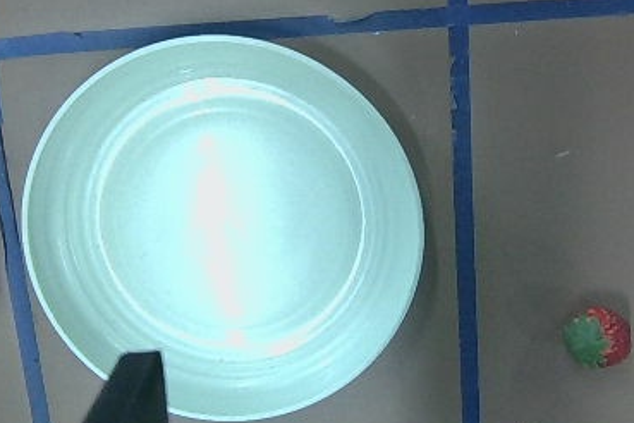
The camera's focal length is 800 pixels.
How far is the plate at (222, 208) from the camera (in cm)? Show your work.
Actual span ≈ 19.8 cm
Edges: (41, 137), (404, 314)
Span in the image = √((404 - 41)² + (314 - 137)²) = 404 px
Depth = focal length × actual span / span in the image = 800 × 19.8 / 404 = 39.2 cm
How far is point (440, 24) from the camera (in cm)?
39.7
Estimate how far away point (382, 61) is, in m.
0.401
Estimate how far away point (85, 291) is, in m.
0.416
